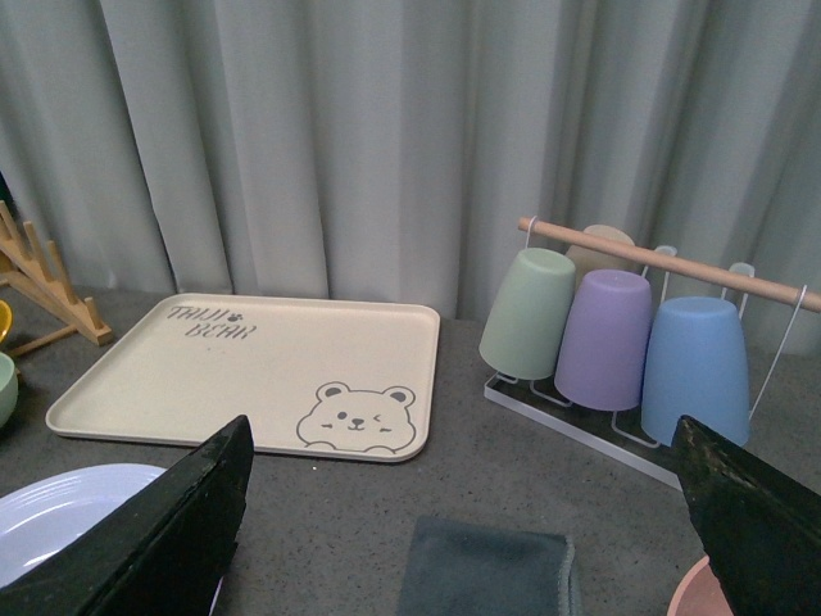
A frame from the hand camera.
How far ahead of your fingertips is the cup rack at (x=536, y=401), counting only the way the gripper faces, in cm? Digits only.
33.6
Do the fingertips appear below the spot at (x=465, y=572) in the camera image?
no
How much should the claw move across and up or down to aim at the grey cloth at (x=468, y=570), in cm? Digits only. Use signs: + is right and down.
(+3.2, +26.8)
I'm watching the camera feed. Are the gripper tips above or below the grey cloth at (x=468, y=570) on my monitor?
above
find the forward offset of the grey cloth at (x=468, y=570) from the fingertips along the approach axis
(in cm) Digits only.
14.5
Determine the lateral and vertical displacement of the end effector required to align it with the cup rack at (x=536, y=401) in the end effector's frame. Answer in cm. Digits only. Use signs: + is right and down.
(+12.0, +27.1)
